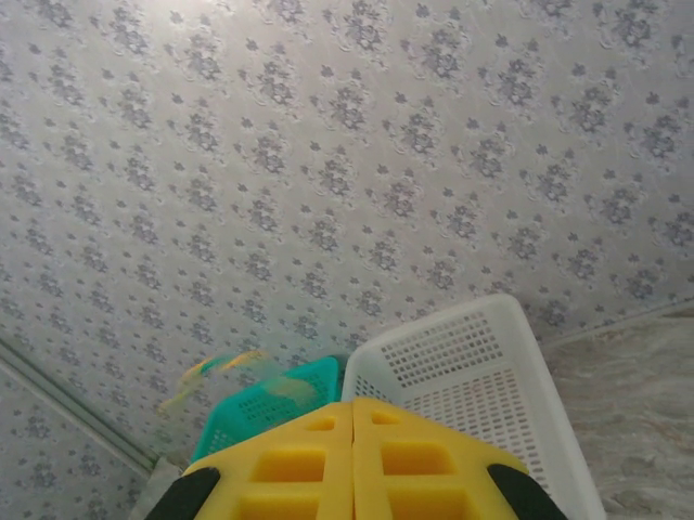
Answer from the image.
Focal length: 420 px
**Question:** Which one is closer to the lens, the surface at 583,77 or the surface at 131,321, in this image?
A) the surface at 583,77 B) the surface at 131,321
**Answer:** A)

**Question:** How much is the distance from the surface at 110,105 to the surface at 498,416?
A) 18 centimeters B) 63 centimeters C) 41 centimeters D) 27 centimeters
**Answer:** B)

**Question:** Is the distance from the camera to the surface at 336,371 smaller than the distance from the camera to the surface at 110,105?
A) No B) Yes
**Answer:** A)

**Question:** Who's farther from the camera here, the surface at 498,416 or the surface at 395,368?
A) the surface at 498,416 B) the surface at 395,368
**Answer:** B)

